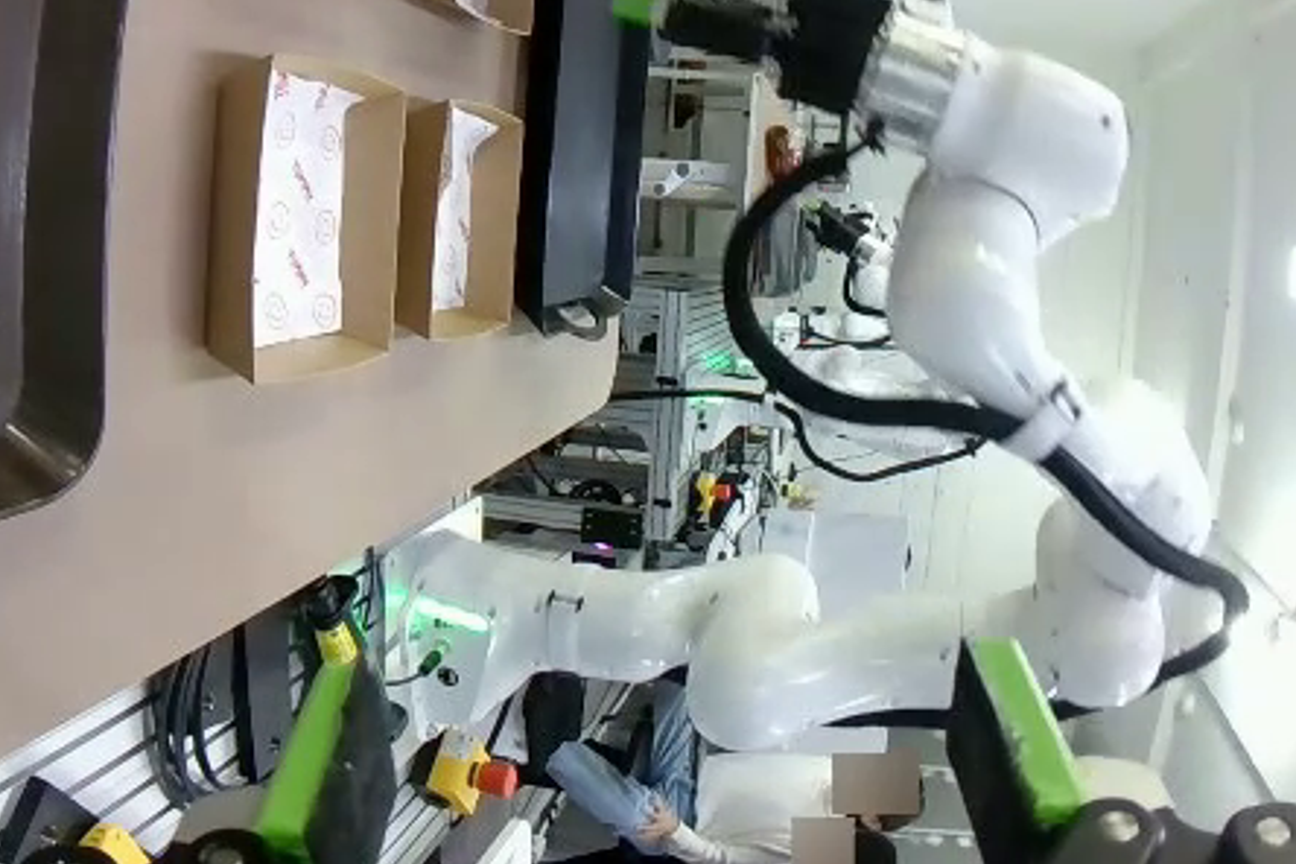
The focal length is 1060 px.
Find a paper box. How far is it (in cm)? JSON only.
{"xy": [313, 132], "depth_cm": 51.3}
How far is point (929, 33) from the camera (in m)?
0.63
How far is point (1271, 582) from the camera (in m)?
3.30
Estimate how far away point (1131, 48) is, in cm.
488.6
